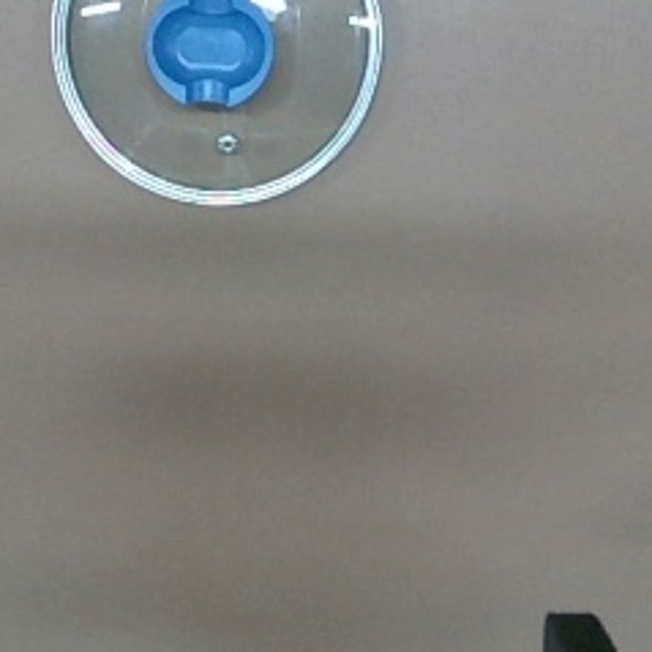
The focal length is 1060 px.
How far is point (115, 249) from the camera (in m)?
0.577
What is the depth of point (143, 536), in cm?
60.9
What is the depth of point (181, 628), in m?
0.621
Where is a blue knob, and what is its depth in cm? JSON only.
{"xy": [205, 42], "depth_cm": 50.6}
